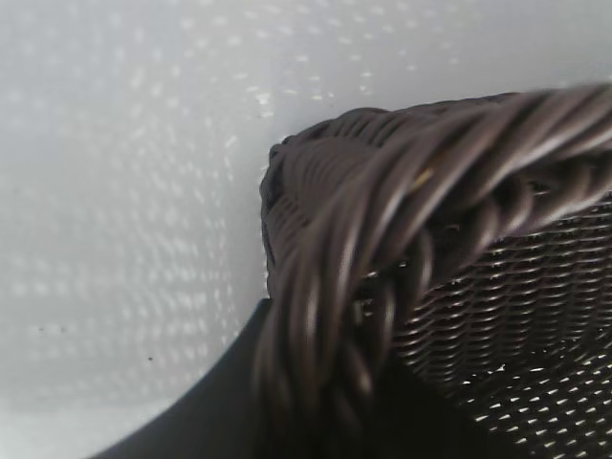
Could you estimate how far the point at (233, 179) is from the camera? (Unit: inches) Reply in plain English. I'd estimate 6.9 inches.
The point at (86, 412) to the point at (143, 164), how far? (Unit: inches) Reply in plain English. 3.8 inches or so.
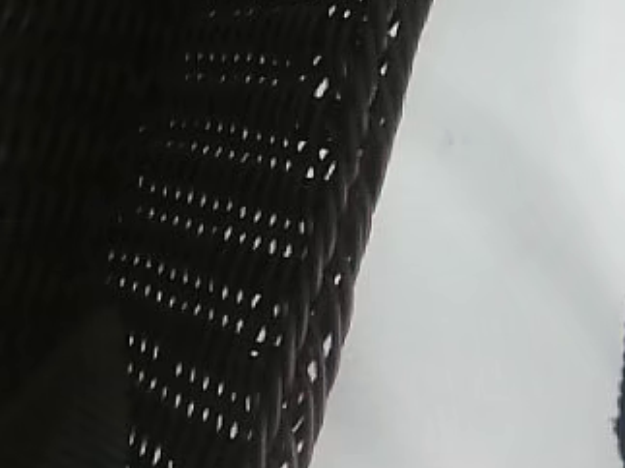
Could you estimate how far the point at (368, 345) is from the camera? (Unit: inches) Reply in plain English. I'd estimate 15.3 inches.
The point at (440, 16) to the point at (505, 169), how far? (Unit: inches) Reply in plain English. 2.8 inches or so.
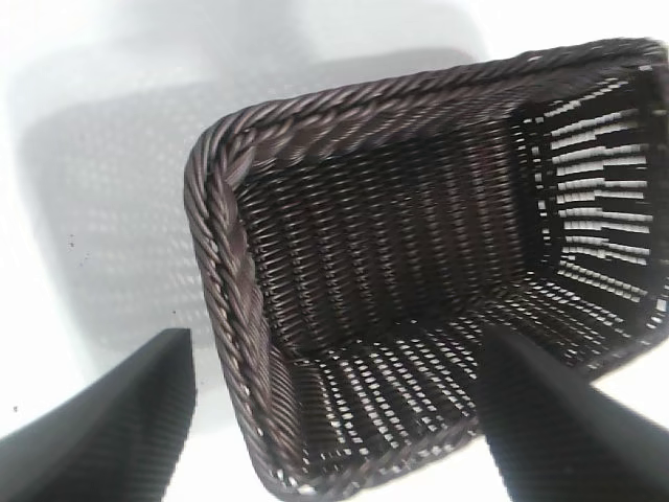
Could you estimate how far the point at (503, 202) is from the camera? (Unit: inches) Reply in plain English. I'd estimate 15.5 inches.
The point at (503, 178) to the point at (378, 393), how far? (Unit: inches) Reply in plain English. 7.2 inches or so.
